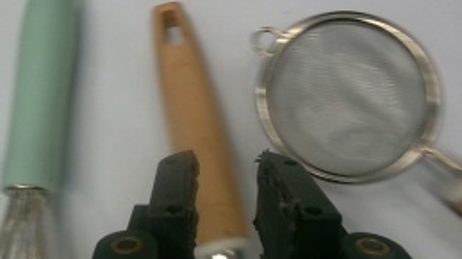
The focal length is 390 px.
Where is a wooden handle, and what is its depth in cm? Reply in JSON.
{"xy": [195, 120], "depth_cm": 15.9}
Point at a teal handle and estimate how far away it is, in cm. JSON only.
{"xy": [45, 66], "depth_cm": 17.1}
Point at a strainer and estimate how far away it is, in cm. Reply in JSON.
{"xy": [348, 91], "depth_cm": 18.0}
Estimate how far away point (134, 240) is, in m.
0.074
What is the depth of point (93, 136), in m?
0.180
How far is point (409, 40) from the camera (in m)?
0.152
